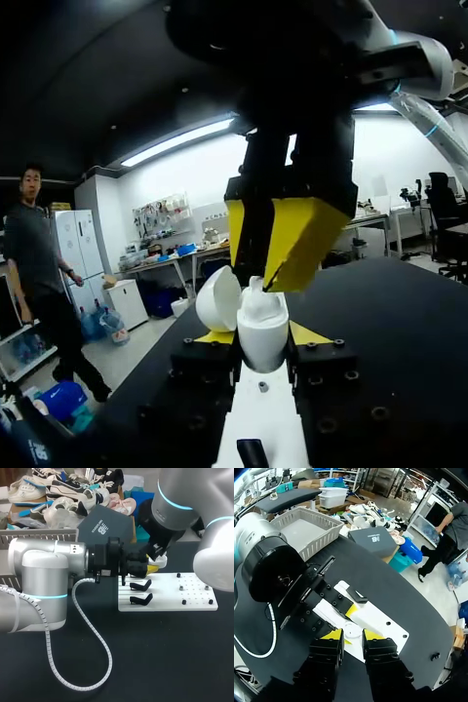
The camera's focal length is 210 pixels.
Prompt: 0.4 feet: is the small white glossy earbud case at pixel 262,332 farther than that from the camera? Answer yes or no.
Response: No.

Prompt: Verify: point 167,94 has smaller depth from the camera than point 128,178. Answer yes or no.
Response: Yes.

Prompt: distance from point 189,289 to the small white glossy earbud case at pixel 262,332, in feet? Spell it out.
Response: Nine feet.

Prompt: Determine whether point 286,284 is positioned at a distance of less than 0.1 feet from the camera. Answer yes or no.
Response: No.

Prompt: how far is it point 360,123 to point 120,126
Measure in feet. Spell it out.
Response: Fourteen feet.

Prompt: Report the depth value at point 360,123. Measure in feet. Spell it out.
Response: Nine feet.

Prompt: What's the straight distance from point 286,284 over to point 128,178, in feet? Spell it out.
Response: Fourteen feet.

